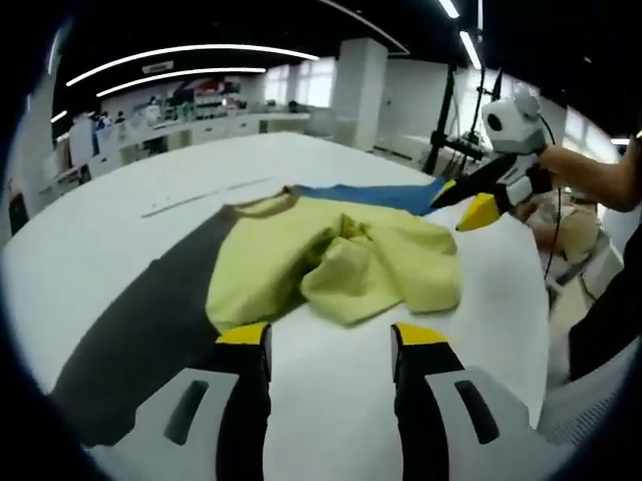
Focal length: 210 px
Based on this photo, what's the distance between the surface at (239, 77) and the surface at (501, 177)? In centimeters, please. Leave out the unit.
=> 644.5
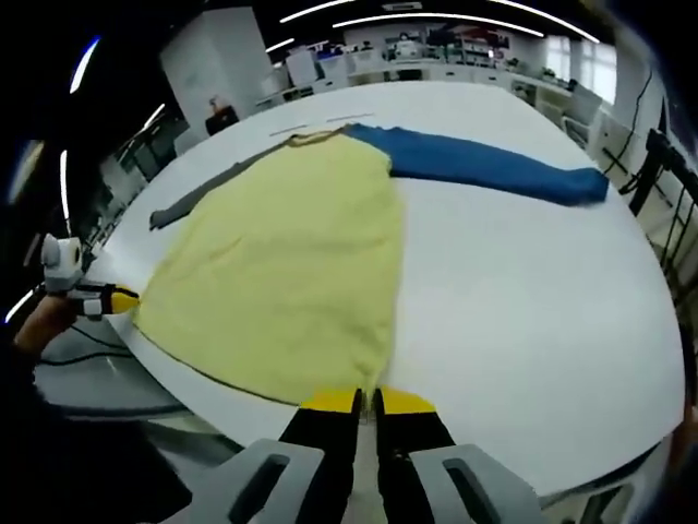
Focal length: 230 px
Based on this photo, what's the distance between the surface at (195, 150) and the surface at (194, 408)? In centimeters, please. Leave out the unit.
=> 147.2
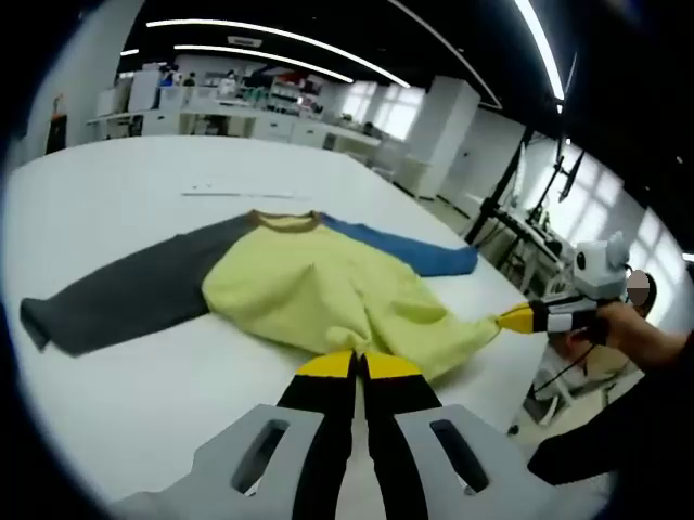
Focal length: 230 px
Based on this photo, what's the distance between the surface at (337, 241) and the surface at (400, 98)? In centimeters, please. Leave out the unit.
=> 573.2
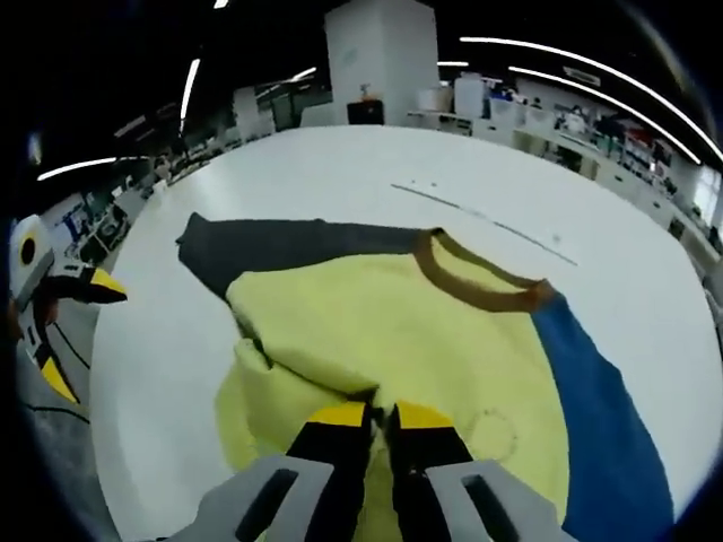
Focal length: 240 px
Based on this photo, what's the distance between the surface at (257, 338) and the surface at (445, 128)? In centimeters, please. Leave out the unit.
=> 326.3
